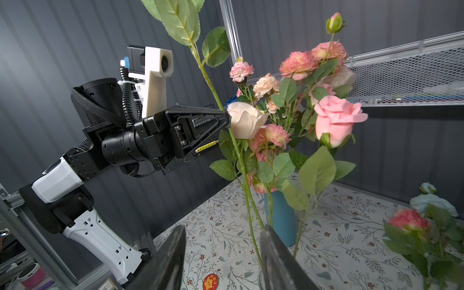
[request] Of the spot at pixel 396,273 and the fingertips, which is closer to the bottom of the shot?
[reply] the spot at pixel 396,273
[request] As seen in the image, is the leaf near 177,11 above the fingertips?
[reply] yes
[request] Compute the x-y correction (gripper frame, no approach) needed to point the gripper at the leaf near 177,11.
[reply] 0.04m to the left, then 0.12m up
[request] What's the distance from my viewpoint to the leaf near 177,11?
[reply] about 0.17m
